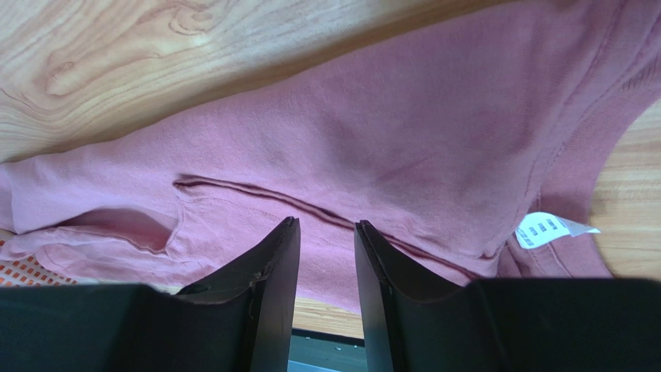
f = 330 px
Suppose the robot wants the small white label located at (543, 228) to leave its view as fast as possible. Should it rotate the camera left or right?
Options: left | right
left
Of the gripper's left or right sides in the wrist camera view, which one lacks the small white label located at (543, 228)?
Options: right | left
left
